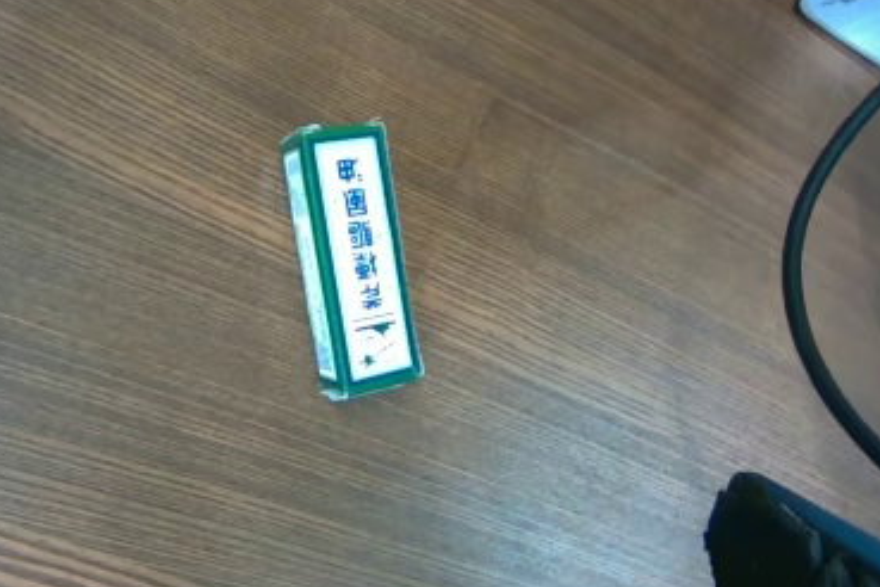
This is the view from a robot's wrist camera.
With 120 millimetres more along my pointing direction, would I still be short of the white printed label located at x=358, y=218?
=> Yes
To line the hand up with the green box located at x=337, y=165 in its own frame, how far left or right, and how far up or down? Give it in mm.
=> right by 2, down by 23
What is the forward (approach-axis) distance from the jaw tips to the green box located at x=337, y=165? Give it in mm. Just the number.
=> 184
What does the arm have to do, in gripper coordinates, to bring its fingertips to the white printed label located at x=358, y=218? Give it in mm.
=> right by 10, down by 40, forward by 178
